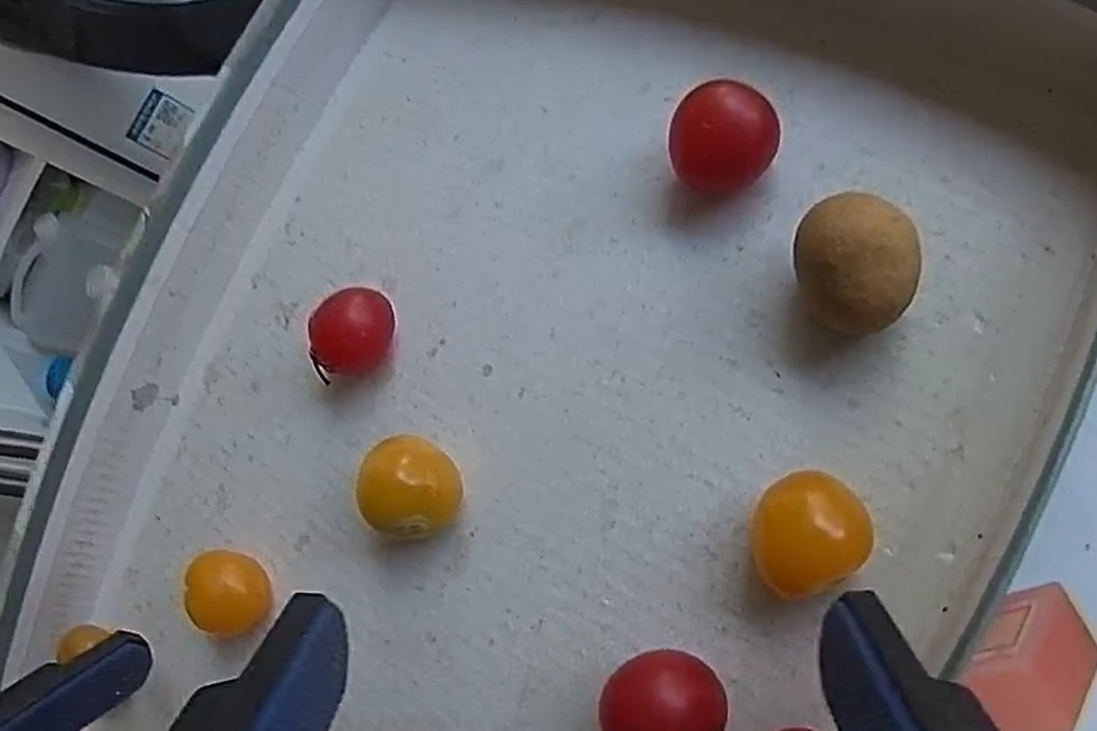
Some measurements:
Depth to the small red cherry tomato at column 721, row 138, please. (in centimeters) I'd estimate 15.1 cm.
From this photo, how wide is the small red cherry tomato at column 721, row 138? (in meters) About 0.022 m across.
